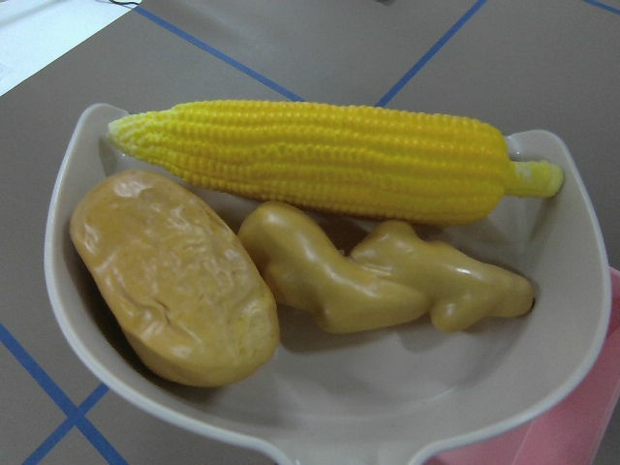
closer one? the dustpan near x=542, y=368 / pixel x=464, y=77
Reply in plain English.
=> The dustpan near x=542, y=368.
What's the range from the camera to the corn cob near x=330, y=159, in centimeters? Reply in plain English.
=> The depth is 17.8 cm.
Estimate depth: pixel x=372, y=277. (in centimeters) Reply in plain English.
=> Close to 17.3 cm.
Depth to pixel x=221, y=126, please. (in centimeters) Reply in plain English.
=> Its depth is about 17.9 cm.
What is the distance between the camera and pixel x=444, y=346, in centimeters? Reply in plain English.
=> Roughly 19.0 cm.
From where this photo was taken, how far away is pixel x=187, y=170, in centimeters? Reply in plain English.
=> Estimated at 18.7 cm.
